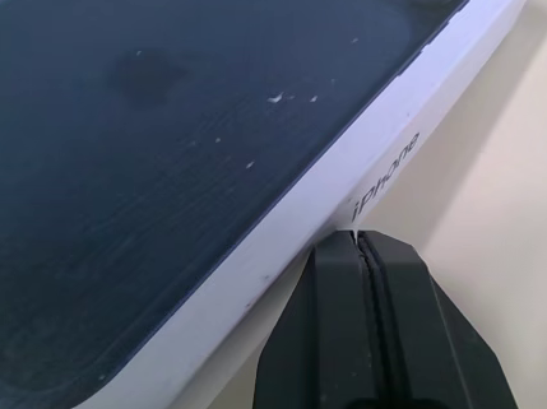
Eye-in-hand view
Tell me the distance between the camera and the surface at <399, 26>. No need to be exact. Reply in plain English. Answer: Roughly 108 millimeters.
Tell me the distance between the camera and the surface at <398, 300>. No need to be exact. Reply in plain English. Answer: Roughly 68 millimeters.
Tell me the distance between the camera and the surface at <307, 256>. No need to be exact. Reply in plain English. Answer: Roughly 88 millimeters.
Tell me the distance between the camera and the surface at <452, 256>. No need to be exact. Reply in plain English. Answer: Roughly 125 millimeters.
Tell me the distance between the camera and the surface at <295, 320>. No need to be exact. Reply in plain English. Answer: Roughly 68 millimeters.
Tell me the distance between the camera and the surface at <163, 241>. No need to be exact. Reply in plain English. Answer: Roughly 82 millimeters.
